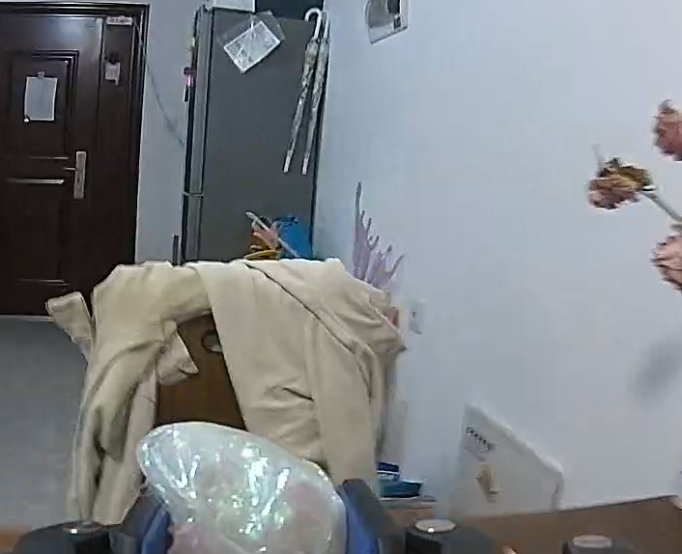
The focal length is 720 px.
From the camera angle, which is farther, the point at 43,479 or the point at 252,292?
the point at 43,479

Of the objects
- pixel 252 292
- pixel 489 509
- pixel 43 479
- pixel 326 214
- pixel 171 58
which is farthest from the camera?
pixel 171 58

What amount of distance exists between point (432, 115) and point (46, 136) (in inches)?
126.01

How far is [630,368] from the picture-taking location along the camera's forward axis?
1128 mm

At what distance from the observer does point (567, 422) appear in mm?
1290

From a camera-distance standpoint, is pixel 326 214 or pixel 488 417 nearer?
pixel 488 417

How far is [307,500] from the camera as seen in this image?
0.13m

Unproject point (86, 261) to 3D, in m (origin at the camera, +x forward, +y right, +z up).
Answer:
(4.506, -1.652, 0.115)

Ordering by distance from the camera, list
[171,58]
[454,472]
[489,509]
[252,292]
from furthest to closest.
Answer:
[171,58], [454,472], [489,509], [252,292]

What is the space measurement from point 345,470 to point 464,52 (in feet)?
3.67

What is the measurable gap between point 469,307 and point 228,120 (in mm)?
1652

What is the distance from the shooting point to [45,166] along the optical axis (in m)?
4.34

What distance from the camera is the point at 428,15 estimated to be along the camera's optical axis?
1.97 m

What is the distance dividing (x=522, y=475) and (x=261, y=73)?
2124mm

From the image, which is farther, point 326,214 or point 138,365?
point 326,214

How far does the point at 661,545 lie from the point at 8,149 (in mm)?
4470

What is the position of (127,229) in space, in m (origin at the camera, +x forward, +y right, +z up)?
(4.551, -1.377, 0.320)

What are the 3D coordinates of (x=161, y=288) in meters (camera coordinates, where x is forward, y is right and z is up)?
(1.149, -0.290, -0.017)

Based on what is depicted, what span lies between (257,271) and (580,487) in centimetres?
70.0

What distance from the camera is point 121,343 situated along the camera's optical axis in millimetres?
1109

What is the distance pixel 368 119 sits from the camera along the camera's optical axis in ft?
8.14

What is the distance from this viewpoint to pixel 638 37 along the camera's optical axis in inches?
43.60

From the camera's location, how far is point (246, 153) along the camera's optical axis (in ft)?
9.91
